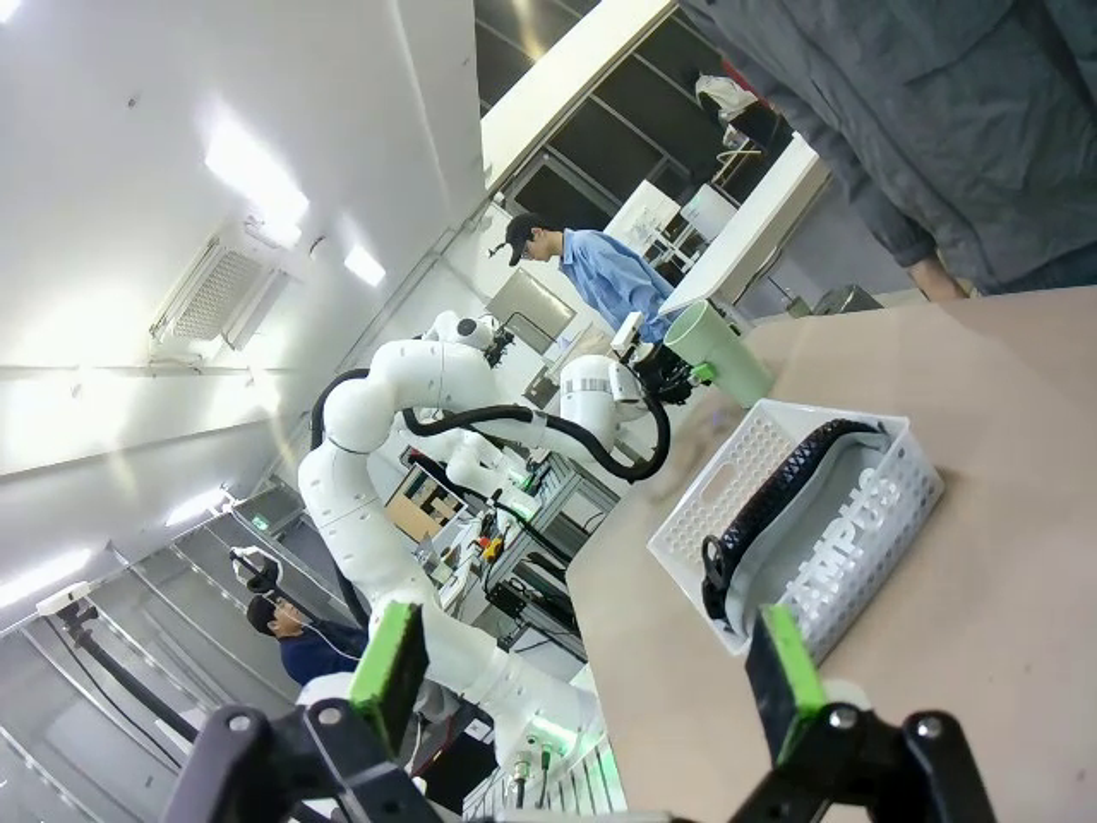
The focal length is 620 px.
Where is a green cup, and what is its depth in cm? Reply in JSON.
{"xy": [703, 338], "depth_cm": 84.6}
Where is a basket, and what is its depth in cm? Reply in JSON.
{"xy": [854, 547], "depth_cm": 41.3}
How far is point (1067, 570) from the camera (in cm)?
26.6
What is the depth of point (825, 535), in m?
0.41
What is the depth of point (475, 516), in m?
2.79
